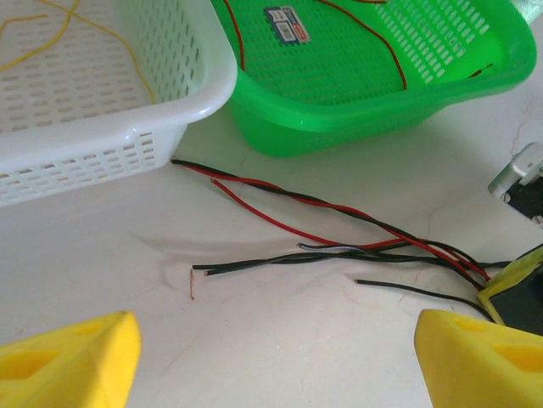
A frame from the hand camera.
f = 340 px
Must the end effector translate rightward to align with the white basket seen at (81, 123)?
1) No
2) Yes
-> 1
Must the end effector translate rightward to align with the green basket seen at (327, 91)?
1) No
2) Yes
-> 2
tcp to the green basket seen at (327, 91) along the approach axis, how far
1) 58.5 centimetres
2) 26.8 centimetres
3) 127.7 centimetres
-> 2
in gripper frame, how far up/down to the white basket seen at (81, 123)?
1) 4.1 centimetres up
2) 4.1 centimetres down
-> 1
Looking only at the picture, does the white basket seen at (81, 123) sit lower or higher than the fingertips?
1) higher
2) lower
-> 1
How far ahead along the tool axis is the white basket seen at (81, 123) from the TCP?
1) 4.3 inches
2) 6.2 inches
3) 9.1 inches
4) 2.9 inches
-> 4
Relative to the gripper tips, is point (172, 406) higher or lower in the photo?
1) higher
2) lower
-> 2
